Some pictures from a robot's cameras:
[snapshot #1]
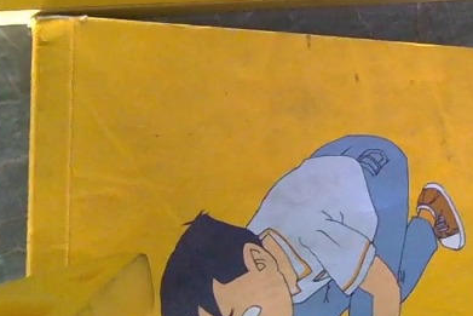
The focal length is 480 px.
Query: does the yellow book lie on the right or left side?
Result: Right.
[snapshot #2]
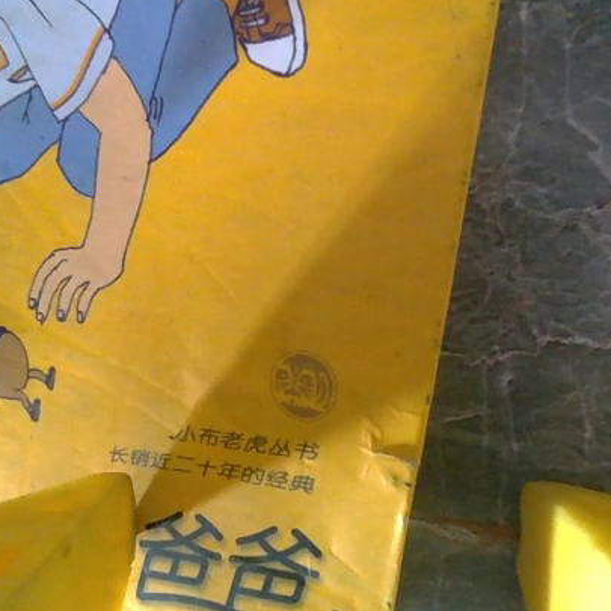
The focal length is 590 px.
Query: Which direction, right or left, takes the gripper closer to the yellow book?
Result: Left.
